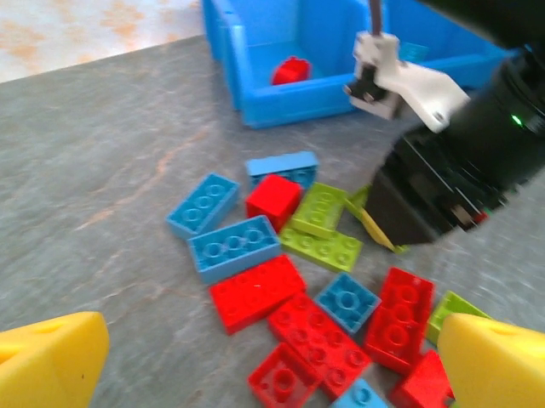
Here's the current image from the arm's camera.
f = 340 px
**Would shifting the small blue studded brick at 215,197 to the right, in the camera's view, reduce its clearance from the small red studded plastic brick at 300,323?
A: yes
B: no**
A

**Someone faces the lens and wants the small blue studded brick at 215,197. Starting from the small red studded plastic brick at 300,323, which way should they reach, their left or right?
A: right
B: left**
A

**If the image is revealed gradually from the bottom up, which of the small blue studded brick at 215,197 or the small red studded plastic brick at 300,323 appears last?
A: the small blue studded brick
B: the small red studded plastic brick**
A

